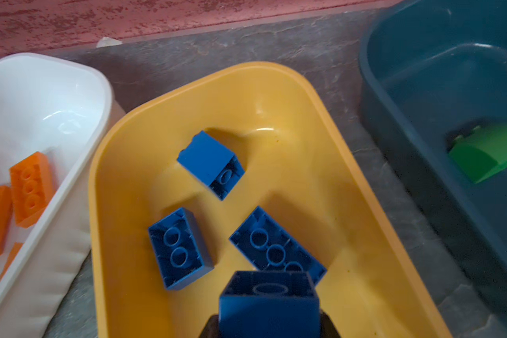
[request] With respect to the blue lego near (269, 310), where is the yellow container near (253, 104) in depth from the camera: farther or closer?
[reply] Farther
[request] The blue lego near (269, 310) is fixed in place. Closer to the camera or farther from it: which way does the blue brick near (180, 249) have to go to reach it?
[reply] Closer
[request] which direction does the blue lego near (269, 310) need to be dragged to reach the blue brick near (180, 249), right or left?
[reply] Left
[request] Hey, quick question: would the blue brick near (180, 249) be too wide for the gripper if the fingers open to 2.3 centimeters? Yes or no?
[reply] Yes
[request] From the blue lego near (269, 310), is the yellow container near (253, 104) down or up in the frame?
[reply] Up
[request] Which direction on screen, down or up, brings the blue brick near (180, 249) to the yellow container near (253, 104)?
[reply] Up
